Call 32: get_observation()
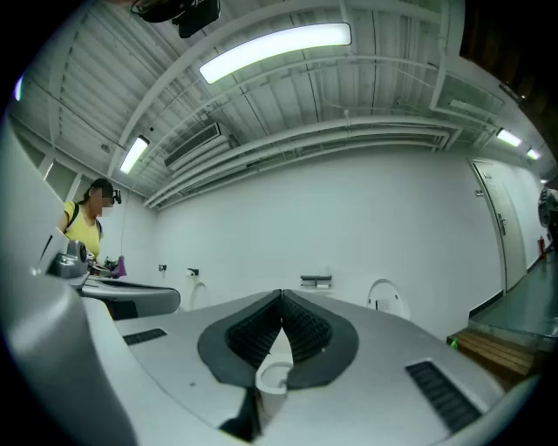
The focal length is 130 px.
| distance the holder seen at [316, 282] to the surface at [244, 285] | 2.9 feet |
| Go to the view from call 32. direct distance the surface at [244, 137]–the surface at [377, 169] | 6.3 feet |
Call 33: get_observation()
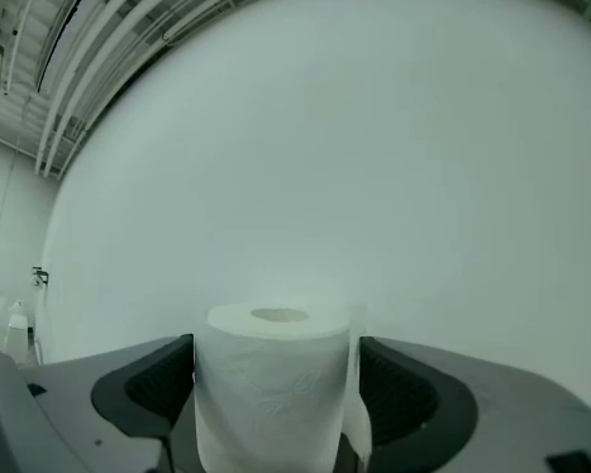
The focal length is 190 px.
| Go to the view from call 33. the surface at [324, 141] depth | 0.6 feet |
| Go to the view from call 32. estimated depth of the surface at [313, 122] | 5.0 feet |
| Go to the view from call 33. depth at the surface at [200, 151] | 0.8 feet |
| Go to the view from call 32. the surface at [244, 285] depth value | 5.0 feet |
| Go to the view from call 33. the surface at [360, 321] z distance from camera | 0.4 feet |
